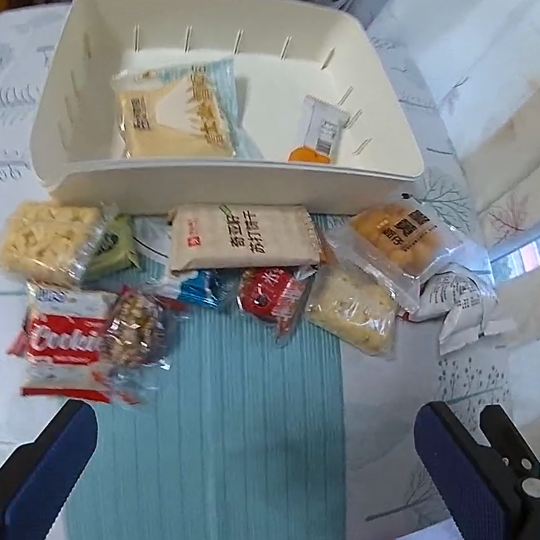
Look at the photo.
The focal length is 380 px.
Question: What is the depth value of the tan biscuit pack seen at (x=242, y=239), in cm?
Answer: I'd estimate 31.1 centimetres.

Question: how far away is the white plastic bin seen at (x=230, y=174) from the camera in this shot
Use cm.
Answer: It's roughly 28.2 centimetres from the lens.

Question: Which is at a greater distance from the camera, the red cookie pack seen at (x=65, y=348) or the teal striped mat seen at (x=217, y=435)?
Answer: The teal striped mat, I'd say.

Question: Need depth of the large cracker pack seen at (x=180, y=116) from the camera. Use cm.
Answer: That's 33.9 centimetres.

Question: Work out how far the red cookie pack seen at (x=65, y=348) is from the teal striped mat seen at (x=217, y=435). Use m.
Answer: I get 0.139 metres.

